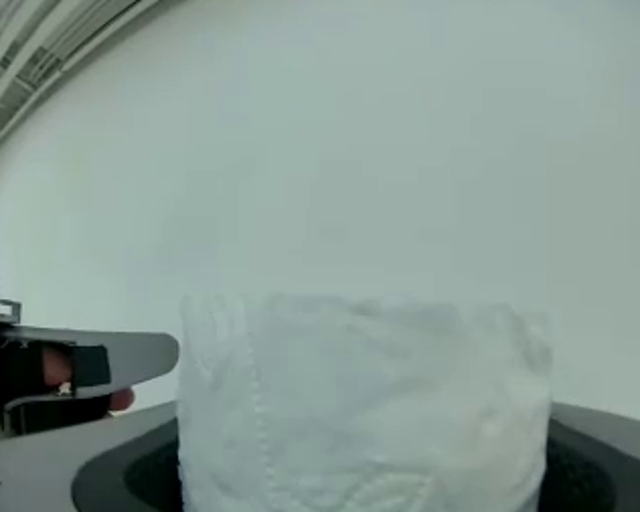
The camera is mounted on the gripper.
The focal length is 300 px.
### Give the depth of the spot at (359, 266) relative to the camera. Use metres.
0.563

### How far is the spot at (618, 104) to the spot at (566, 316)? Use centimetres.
46.3

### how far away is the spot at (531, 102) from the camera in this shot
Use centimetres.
48.7

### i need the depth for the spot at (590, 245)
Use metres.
0.401

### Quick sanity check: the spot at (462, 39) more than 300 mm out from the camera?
Yes

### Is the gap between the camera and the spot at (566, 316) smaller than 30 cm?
No

